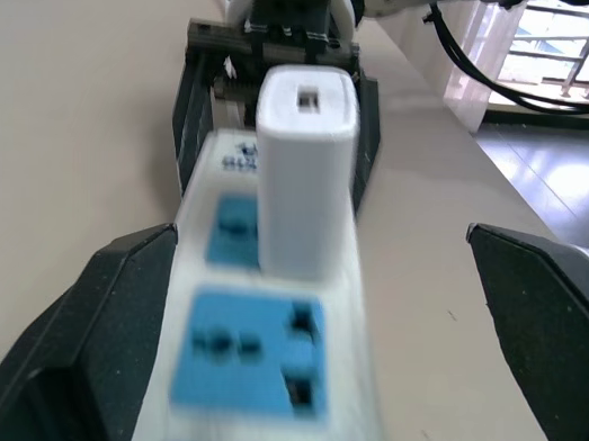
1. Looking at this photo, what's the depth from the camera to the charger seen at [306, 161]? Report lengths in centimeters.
11
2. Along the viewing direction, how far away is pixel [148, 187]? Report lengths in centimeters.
20
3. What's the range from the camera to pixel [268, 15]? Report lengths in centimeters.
19
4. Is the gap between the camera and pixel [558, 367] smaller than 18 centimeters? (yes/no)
yes
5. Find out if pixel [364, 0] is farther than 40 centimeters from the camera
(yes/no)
no
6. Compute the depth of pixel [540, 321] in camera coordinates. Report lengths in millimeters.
78
